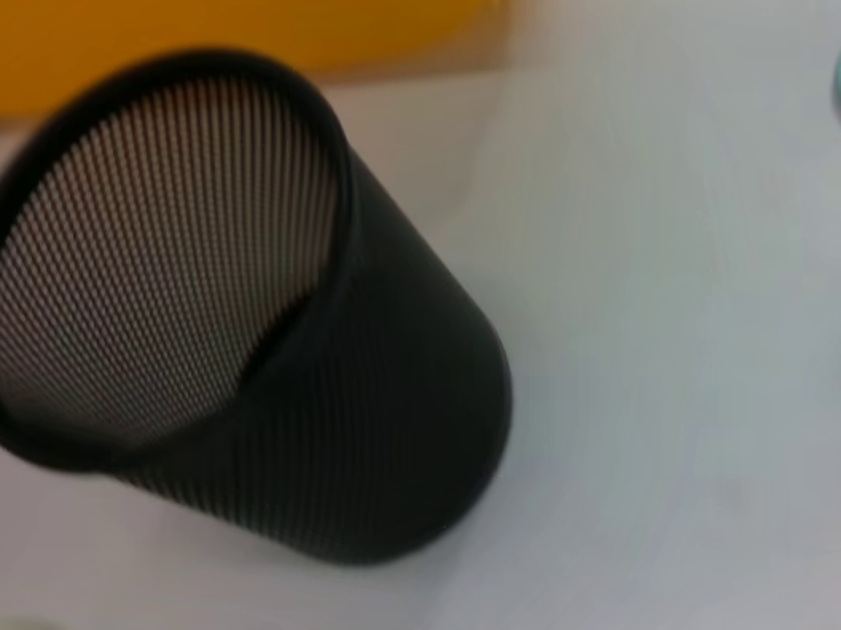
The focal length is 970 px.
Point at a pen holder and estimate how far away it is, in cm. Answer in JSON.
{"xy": [226, 328], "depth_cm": 25.4}
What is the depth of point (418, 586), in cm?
23.9
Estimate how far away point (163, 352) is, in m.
0.23
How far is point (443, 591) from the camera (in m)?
0.24
